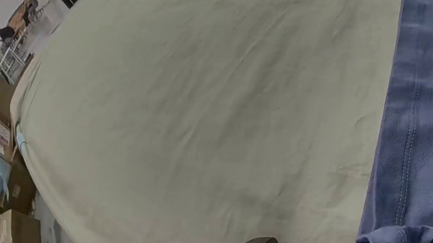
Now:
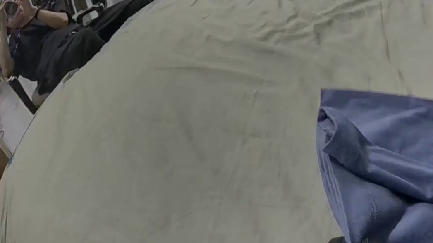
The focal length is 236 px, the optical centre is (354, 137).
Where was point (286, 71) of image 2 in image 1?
out of view
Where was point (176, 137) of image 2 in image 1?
out of view
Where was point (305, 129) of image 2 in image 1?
out of view
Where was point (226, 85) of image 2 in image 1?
out of view
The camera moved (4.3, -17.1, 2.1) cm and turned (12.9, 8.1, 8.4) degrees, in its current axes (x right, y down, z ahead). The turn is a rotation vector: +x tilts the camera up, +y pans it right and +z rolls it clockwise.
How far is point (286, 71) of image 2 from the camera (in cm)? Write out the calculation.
Same point in image 1: out of view, so can't triangulate
Estimated depth ≈ 35.0 cm
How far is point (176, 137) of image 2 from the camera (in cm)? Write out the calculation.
Same point in image 1: out of view, so can't triangulate
Estimated depth ≈ 24.6 cm
